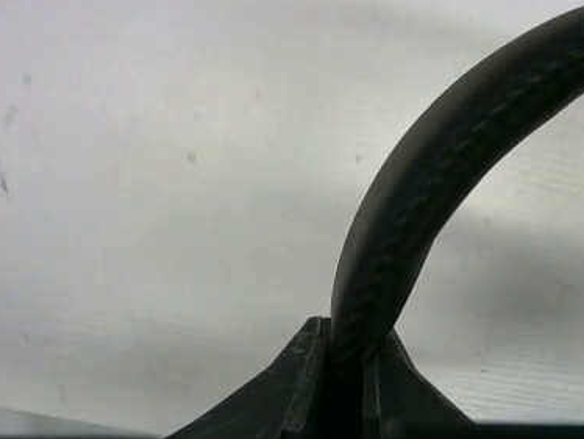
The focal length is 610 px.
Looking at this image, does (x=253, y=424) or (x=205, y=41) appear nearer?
(x=253, y=424)

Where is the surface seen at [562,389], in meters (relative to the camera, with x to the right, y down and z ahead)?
(0.144, 0.090, 0.304)

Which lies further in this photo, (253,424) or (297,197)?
(297,197)

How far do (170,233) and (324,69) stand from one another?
11.4 cm

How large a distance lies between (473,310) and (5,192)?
246 mm

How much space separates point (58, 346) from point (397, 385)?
267 mm

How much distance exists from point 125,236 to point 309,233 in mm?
93

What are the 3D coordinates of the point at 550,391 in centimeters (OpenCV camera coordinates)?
(13.7, 9.1, 30.4)

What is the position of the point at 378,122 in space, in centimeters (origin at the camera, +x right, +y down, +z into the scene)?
(4.5, -5.0, 31.6)

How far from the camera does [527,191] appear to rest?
0.309 m

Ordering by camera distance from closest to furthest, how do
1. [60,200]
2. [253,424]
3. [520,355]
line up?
[253,424] < [520,355] < [60,200]

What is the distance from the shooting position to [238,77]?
0.322 metres

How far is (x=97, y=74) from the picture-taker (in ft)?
1.072

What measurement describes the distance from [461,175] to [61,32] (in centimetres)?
28.2

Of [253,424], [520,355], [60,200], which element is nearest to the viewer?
[253,424]

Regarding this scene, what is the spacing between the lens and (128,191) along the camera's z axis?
32.4 cm

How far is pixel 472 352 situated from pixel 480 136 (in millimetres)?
233

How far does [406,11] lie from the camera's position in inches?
12.45

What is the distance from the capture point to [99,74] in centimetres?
32.7

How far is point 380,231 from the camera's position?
0.342 feet

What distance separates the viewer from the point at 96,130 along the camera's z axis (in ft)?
1.070

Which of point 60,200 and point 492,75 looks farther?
point 60,200

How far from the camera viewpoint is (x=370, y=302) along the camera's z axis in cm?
10.7
